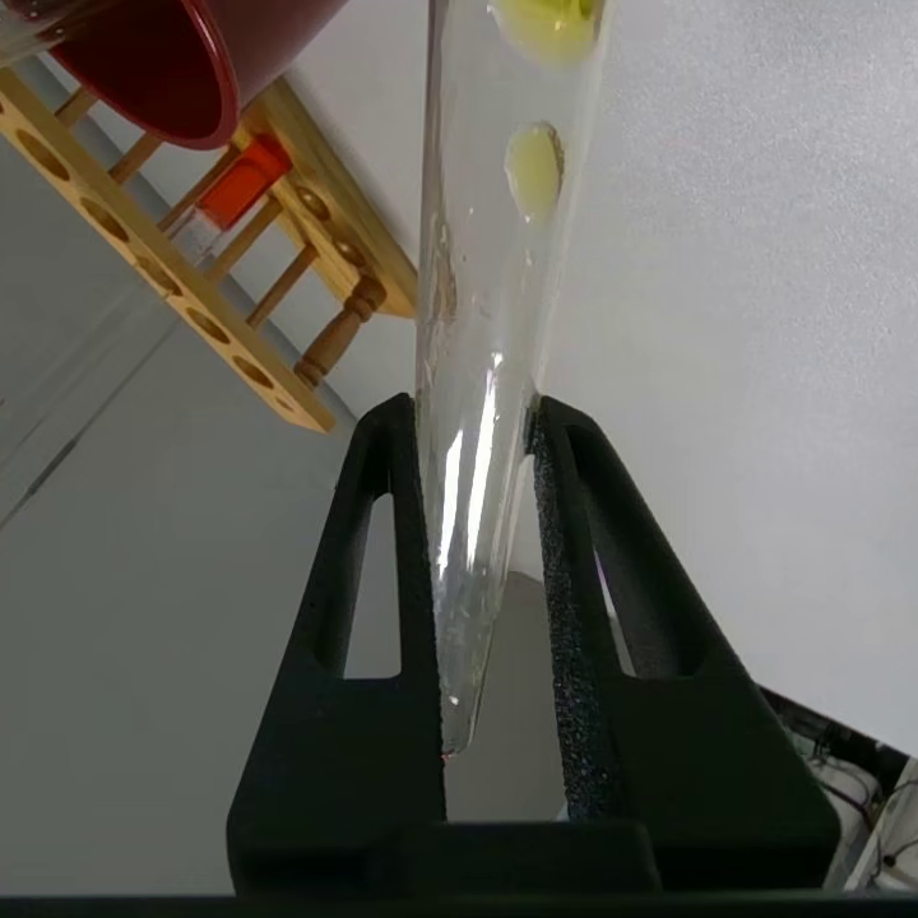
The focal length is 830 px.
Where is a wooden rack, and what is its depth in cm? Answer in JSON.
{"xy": [319, 205], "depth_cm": 37.3}
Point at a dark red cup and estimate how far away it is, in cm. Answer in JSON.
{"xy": [171, 59], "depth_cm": 20.5}
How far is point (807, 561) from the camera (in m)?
0.39
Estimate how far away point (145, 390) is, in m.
0.57
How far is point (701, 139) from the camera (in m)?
0.22
